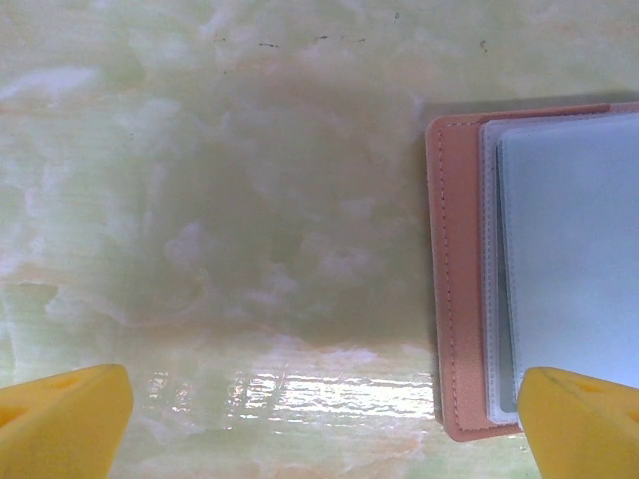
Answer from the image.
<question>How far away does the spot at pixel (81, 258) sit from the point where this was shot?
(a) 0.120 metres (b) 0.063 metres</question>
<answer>(a) 0.120 metres</answer>
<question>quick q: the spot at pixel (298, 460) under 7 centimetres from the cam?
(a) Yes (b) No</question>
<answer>(b) No</answer>
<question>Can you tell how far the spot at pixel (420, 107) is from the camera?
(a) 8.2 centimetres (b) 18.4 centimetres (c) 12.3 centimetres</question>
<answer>(c) 12.3 centimetres</answer>
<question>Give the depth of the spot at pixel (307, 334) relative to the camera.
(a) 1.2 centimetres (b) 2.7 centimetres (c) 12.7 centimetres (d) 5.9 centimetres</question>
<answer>(c) 12.7 centimetres</answer>
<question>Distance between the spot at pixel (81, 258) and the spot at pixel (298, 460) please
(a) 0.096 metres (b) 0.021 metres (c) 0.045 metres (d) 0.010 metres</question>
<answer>(a) 0.096 metres</answer>
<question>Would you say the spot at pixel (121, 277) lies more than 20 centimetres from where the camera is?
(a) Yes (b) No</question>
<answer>(b) No</answer>
